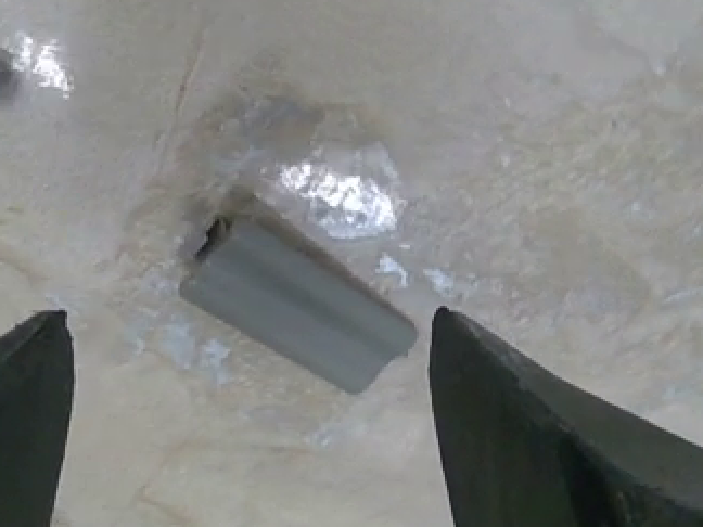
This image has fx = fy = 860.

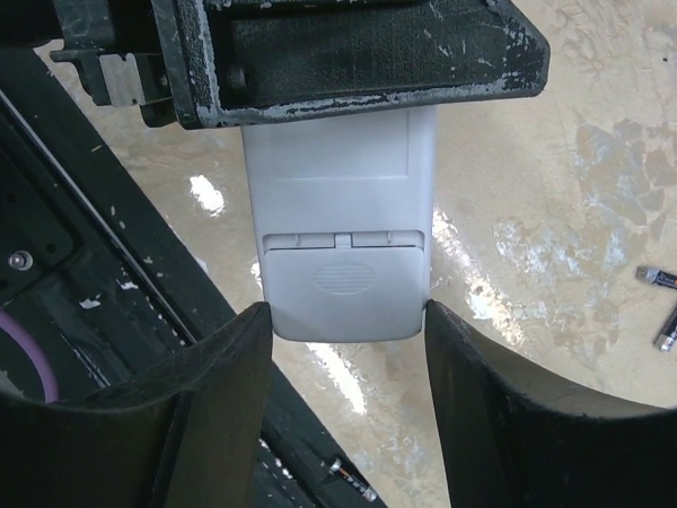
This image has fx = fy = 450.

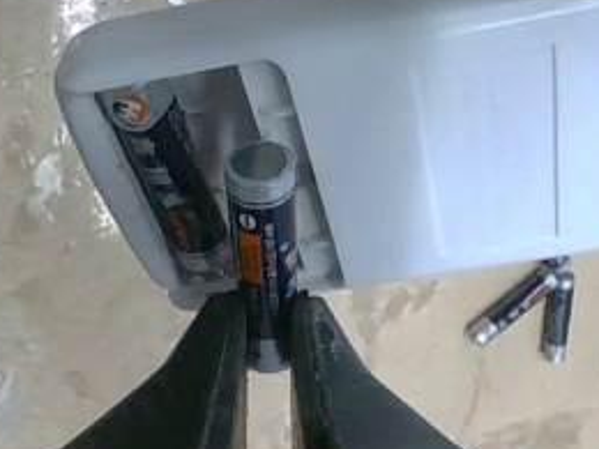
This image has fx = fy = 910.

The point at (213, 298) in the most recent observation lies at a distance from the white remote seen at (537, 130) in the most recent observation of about 5 cm.
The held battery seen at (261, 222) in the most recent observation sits 13 cm from the camera.
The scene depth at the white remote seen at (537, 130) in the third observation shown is 12 cm.
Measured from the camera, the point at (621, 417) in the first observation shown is 10 cm away.
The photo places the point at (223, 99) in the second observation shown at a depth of 9 cm.
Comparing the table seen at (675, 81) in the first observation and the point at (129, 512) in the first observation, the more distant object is the point at (129, 512) in the first observation.
